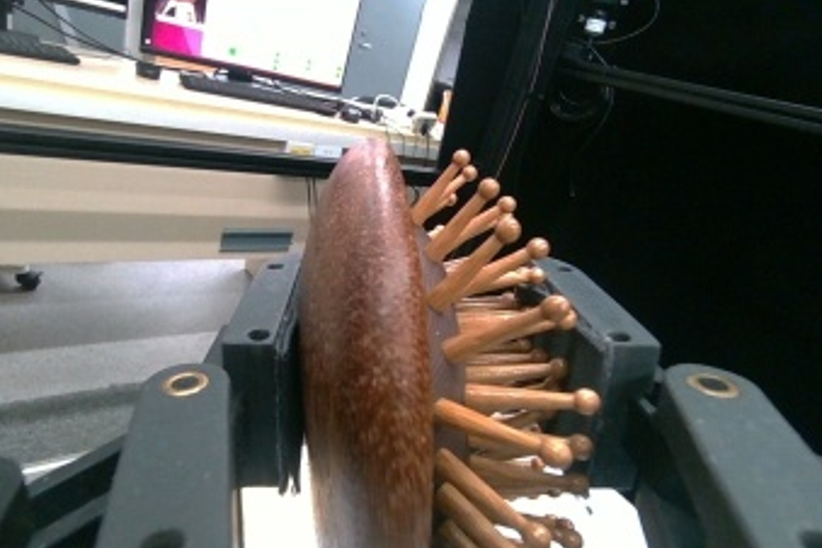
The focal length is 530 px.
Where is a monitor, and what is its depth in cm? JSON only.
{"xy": [258, 25], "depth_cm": 150.7}
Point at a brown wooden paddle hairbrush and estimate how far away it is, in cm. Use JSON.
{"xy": [398, 420], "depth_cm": 6.5}
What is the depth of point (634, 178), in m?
1.249
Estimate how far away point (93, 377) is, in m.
1.370
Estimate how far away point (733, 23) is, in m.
1.027
